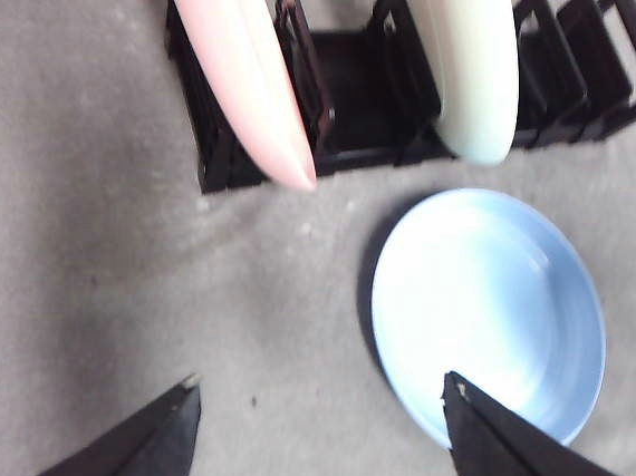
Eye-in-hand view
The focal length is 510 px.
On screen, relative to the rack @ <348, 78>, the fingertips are lower.
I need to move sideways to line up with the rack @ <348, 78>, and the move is 2 cm right.
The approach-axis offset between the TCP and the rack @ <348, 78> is 33 cm.
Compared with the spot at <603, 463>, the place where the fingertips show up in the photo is higher.
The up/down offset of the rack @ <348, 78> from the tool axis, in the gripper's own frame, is 7 cm up.
